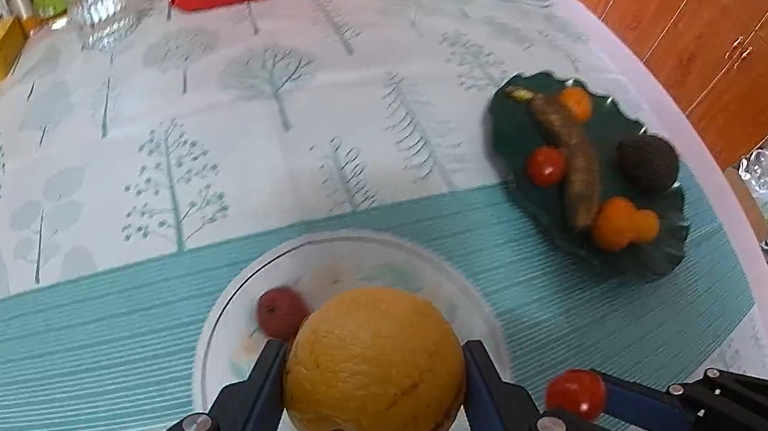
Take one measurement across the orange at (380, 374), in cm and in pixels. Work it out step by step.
True span ≈ 4.9 cm
Endpoints: (288, 357), (463, 391)
Span in pixels = √((463 - 288)² + (391 - 357)²) = 178 px
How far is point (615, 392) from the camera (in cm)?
13.7
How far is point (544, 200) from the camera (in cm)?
29.6
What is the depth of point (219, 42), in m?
0.348
